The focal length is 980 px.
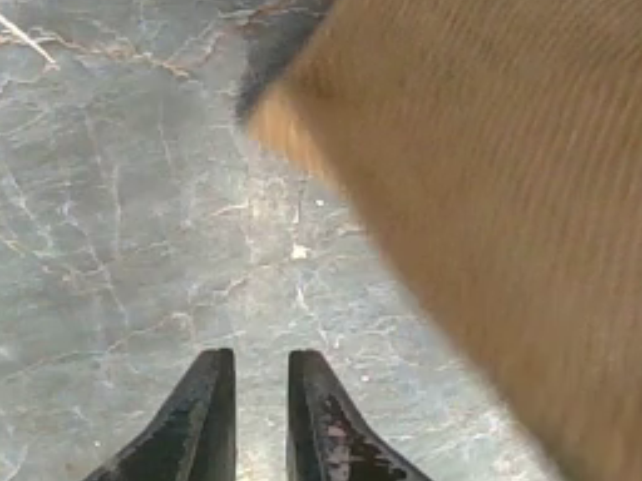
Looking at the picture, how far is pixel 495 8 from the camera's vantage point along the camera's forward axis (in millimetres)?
197

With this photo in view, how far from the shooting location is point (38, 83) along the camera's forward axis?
219mm

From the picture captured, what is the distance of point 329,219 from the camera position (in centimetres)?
25.7

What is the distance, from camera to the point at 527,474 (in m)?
0.327

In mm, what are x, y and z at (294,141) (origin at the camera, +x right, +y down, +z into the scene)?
(-7, -24, 241)

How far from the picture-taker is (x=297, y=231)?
0.256 m

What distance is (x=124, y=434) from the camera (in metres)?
0.272

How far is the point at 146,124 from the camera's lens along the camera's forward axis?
23.1 centimetres

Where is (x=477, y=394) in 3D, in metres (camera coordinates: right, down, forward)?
(0.048, 0.047, 0.302)

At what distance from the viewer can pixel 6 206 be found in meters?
0.230

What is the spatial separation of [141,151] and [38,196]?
0.088 feet

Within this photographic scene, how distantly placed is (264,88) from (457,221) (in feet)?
0.257

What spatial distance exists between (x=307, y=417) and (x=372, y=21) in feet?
0.418

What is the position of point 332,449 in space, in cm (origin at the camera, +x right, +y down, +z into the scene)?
(0.1, 2.2, 10.2)

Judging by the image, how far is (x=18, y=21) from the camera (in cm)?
21.1
